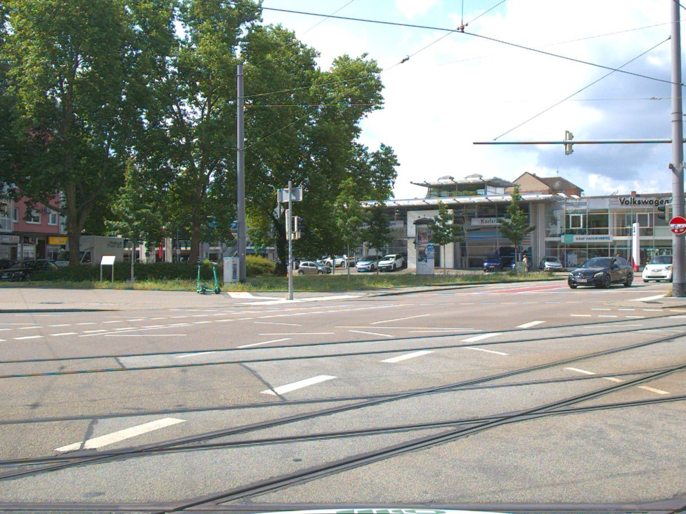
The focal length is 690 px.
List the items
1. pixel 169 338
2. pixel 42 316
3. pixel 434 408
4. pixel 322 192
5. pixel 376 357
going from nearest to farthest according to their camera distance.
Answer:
pixel 434 408, pixel 376 357, pixel 169 338, pixel 42 316, pixel 322 192

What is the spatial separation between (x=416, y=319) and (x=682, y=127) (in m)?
14.0

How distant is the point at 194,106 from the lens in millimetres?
45969

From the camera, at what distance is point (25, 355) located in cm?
1141

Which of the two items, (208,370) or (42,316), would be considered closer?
(208,370)

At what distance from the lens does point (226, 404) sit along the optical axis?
24.3ft

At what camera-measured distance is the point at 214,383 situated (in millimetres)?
8495

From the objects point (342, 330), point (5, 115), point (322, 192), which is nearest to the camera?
point (342, 330)

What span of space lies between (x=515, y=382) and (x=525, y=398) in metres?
1.14

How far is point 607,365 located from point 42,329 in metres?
11.9

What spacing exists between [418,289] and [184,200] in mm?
24440

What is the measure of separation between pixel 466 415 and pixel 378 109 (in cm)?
5114

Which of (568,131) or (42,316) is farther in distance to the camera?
(568,131)

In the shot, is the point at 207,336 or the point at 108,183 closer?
the point at 207,336

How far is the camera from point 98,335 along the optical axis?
45.8 feet

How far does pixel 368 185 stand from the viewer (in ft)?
175

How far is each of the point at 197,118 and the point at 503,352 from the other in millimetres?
41211

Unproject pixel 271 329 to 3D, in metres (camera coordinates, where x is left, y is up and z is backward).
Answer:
(1.54, -1.47, -14.83)

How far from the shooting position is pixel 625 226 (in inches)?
2775

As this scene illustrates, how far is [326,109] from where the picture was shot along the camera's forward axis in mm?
56477

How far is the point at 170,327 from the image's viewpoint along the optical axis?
15625mm

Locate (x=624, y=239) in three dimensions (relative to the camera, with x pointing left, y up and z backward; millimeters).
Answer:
(-29327, 1722, -71735)

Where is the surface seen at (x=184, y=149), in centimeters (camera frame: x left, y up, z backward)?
(995, 643, -4363)
